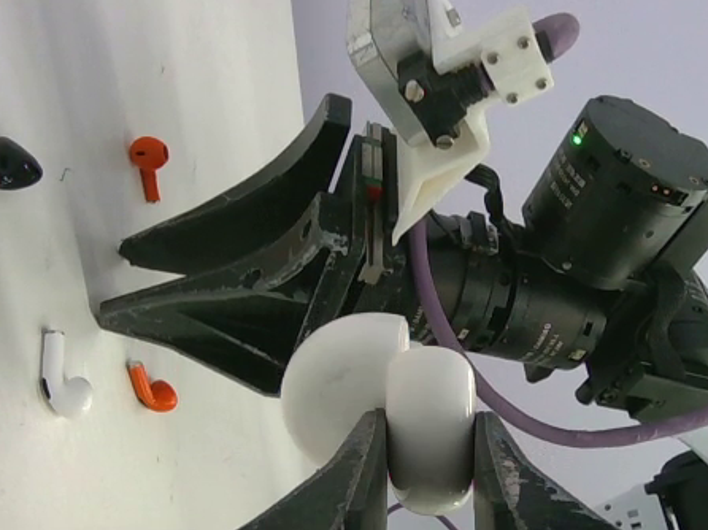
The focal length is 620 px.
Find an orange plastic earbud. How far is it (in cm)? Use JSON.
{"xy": [150, 153], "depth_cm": 28.9}
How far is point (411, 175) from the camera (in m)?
0.203
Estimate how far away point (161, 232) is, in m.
0.263
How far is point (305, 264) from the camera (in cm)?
21.5
